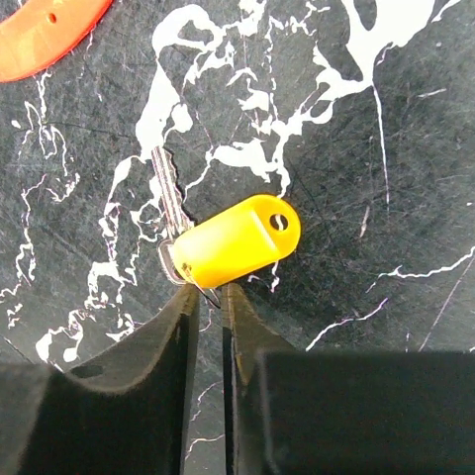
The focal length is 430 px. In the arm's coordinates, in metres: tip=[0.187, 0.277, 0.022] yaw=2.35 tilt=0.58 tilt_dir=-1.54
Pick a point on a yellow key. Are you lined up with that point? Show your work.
Yellow key: pixel (248, 237)
Where the gripper would land: (208, 292)
Offset right in the image ~ 0.014 m
Offset up in the image ~ 0.026 m
Image right, in the arm's axes = (cos(yaw), sin(yaw)) = (cos(2.35), sin(2.35)) = (-0.703, 0.711)
Image up, in the arm's axes = (-sin(yaw), cos(yaw)) = (-0.711, -0.703)
Move = offset right * image right + offset up * image up = 0.014 * (-0.703, 0.711) + 0.026 * (-0.711, -0.703) = (-0.028, -0.008) m
Goal = tip + move = (0.187, 0.277) + (-0.028, -0.008) = (0.159, 0.269) m
Length of the move = sqrt((-0.028)**2 + (-0.008)**2) = 0.029 m
Lined up (within 0.02 m)? 0.029 >= 0.02, so no
